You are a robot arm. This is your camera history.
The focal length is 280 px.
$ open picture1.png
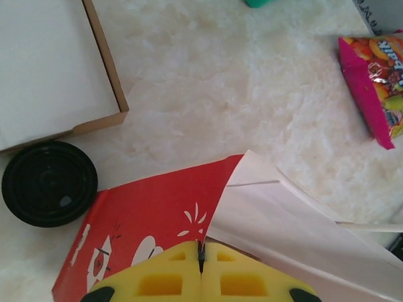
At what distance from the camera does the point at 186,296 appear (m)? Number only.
0.061
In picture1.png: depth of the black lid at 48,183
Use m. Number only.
0.303
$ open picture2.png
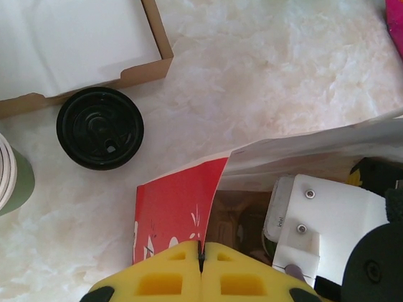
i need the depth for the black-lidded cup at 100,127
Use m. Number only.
0.318
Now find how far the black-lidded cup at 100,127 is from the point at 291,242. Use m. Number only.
0.243
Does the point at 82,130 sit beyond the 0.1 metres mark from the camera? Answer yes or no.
Yes
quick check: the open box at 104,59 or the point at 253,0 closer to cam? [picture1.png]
open box at 104,59
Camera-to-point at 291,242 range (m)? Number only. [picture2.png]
0.156
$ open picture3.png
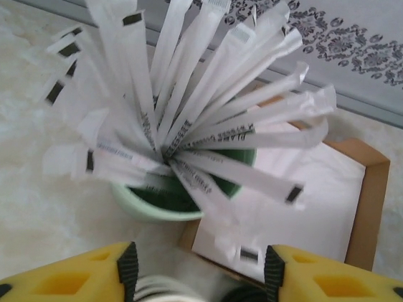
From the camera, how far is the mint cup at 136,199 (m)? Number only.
0.171
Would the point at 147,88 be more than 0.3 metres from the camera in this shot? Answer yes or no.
No
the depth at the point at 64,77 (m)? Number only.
0.123
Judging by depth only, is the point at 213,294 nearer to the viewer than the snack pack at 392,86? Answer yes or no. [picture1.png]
Yes
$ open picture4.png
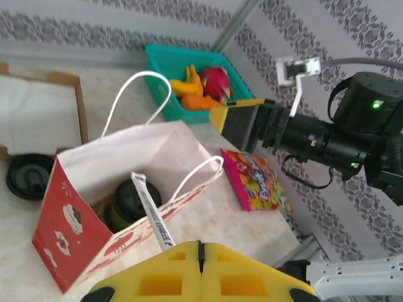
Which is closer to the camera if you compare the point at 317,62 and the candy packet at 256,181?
point at 317,62
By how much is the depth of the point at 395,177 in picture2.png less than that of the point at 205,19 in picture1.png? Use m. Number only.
0.243
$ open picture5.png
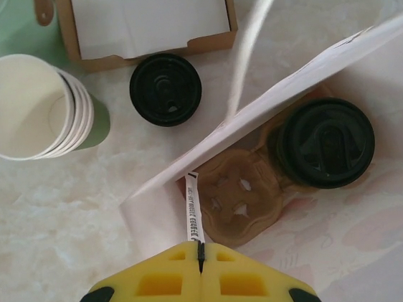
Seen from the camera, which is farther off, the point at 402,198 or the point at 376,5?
point at 376,5
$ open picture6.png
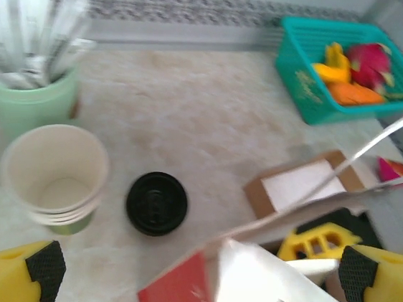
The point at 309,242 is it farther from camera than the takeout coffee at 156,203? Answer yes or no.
No
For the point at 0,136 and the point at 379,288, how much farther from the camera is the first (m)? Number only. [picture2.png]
0.128
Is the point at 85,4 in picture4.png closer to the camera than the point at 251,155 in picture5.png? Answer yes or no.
No
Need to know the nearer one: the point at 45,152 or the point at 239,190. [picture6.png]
point at 45,152
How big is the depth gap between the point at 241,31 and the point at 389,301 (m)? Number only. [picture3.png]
0.094
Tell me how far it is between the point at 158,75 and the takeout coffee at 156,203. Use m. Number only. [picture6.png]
0.275
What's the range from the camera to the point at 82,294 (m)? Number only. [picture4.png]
0.478
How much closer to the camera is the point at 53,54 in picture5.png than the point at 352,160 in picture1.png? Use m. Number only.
0.150
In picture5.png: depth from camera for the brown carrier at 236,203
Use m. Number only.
0.376
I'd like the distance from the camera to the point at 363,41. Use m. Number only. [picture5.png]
0.136
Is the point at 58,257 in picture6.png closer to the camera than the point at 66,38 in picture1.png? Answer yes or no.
Yes
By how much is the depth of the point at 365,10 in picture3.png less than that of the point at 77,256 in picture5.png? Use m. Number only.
0.064
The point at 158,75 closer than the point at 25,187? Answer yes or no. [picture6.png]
No
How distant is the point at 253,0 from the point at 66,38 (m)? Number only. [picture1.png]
0.289
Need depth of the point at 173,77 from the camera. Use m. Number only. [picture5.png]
0.365
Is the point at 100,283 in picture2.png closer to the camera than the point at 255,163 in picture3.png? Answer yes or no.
Yes
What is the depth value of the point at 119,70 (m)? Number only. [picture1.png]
0.372
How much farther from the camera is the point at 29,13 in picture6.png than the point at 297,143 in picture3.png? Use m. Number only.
0.134
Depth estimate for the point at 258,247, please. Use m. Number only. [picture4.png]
0.756
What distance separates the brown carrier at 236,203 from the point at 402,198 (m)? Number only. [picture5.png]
0.195
